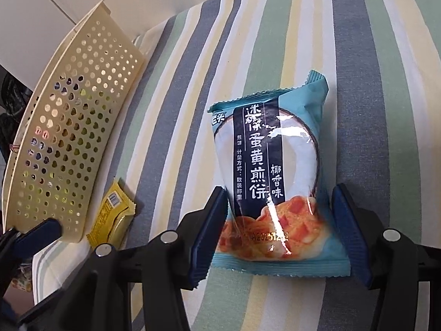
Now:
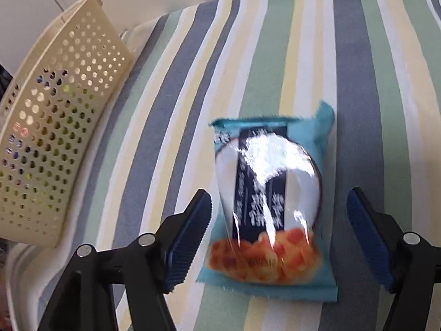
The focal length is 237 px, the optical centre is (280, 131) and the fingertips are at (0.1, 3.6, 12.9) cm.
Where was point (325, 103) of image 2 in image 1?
[317, 72]
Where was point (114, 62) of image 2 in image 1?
[127, 64]
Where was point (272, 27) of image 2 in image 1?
[273, 14]
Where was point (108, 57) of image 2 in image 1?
[121, 61]
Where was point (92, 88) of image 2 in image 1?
[108, 90]
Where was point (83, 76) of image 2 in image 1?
[98, 79]
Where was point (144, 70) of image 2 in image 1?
[156, 69]
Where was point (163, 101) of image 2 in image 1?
[173, 94]
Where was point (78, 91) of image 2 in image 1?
[94, 94]
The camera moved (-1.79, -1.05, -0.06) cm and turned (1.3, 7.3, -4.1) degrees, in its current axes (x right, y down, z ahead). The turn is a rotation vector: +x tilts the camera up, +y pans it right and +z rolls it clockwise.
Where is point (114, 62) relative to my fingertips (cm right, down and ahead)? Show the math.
Match in image 1: (127, 64)
Lens distortion: too large to triangulate
Depth ~ 20.9 cm
Right of the camera ~ -18.5 cm
Down from the camera ~ -7.7 cm
Offset = (right, down, depth) - fingertips = (-18.5, -7.7, 20.9) - (0.1, 3.6, 12.9) = (-18.6, -11.3, 8.0) cm
Would closing now pinch that exact spot? no
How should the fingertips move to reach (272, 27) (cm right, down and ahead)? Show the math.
Match in image 1: (273, 14)
Lens distortion: noticeable, but triangulation still works here
Corrected for the turn = (273, 14) rotated by (-1.3, -7.3, 4.1) degrees = (251, 18)
Parallax in x = 251 - 272 = -21 px
Pixels from centre = 251 - 280 = -29 px
Depth = (focal length * move right - pixels from centre * move ahead) / parallax = (237 * (-1.79) - (-29) * (-0.06)) / (-21) = (-424.23 - 1.74) / (-21) = -425.97 / (-21) = 20.3 cm
Right of the camera ~ -0.7 cm
Down from the camera ~ -9.5 cm
Offset = (right, down, depth) - fingertips = (-0.7, -9.5, 20.3) - (0.1, 3.6, 12.9) = (-0.8, -13.1, 7.4) cm
Would closing now pinch that exact spot? no
